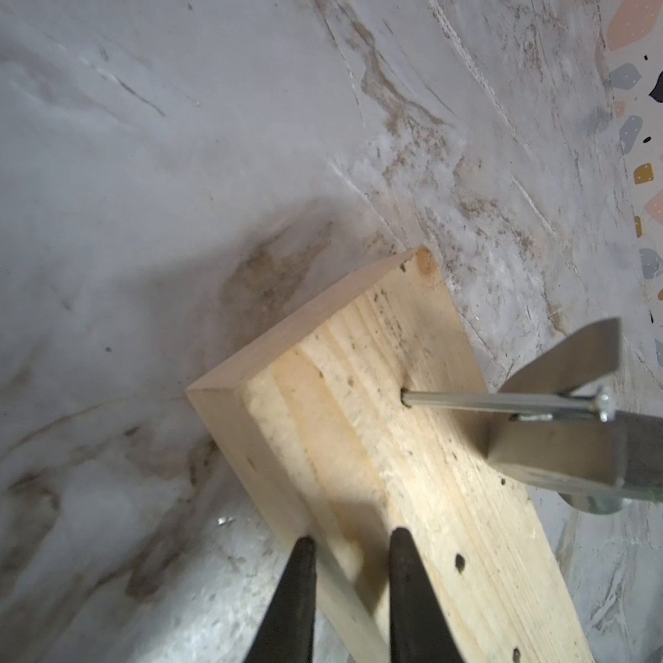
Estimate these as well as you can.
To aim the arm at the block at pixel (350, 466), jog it 0 cm to the right and 2 cm up.
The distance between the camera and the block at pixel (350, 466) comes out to 9 cm.
